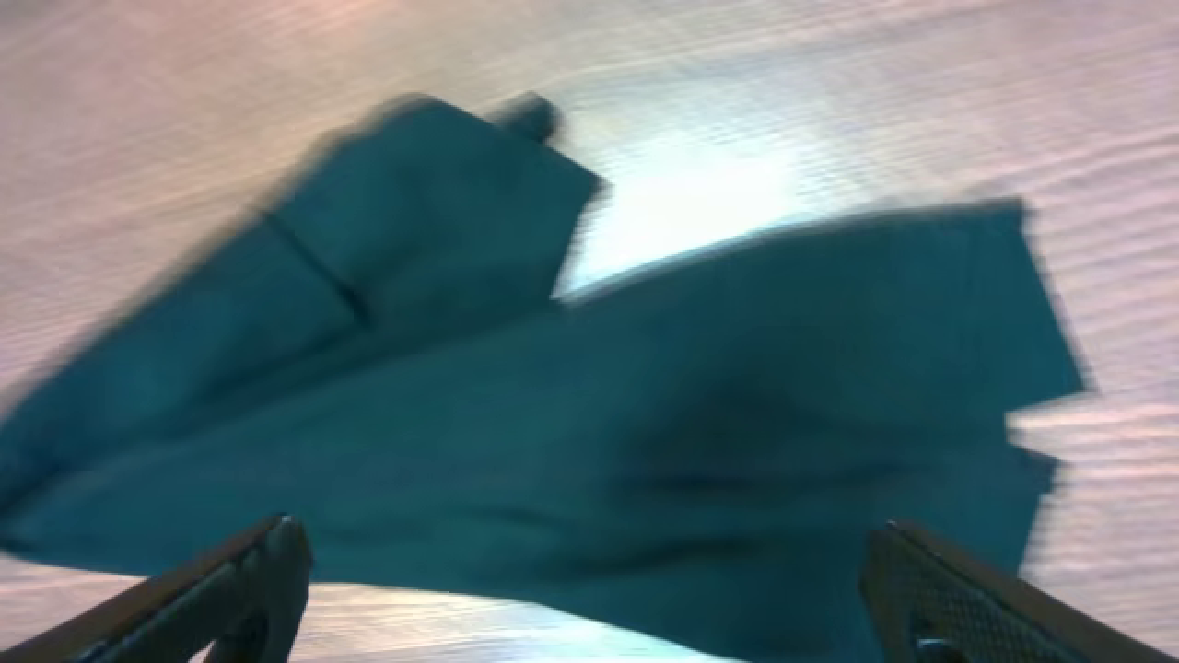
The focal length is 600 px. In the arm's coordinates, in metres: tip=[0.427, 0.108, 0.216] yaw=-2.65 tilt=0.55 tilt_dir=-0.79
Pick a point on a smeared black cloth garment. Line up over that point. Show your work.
Smeared black cloth garment: at (629, 457)
Going straight down, the gripper lands at: (660, 436)
Error right in the picture ≈ -0.017 m
Error up in the picture ≈ -0.011 m
Picture right, in the arm's axes = (cos(yaw), sin(yaw)) = (cos(-2.65), sin(-2.65)) = (-0.882, -0.472)
Picture up, in the arm's axes = (-sin(yaw), cos(yaw)) = (0.472, -0.882)
Move = error right * picture right + error up * picture up = -0.017 * (-0.882, -0.472) + (-0.011) * (0.472, -0.882) = (0.010, 0.018) m
New position = tip + move = (0.427, 0.108) + (0.010, 0.018) = (0.437, 0.126) m
Distance to move = sqrt(0.010^2 + 0.018^2) = 0.021 m
Lined up to begin with (within 0.02 m)? 0.021 >= 0.02, so no
